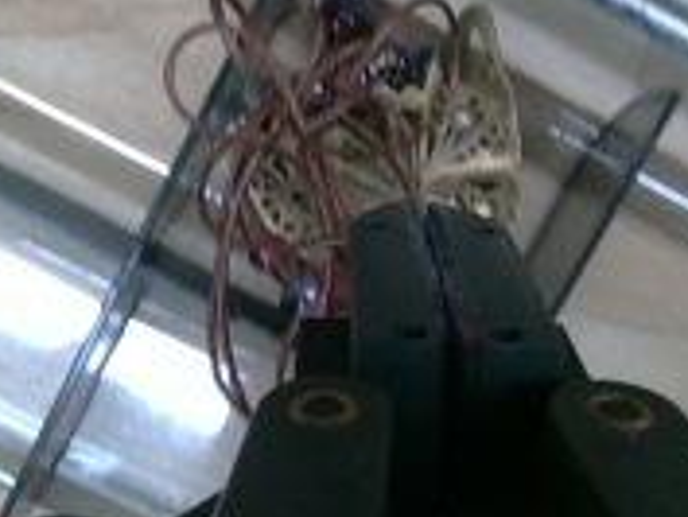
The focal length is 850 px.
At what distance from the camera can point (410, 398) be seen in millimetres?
80

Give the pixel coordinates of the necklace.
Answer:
(344, 145)

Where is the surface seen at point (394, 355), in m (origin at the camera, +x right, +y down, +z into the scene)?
(0.005, 0.009, 0.079)

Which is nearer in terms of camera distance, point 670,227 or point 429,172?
point 429,172

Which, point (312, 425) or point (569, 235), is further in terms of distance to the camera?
point (569, 235)

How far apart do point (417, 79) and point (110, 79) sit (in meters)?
0.05

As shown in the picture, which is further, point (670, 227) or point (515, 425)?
point (670, 227)

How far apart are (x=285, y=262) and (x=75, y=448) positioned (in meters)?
0.06

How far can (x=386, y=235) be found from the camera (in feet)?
0.33

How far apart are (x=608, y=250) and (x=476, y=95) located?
43mm

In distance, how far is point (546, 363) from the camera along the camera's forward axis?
78 mm

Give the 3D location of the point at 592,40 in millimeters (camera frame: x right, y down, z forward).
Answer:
(43, -38, 145)

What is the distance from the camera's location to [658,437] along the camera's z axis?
0.07m

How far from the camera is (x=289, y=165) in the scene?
132mm

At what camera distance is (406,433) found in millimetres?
81

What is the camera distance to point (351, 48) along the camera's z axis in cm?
13.2

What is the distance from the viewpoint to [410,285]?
0.09 metres
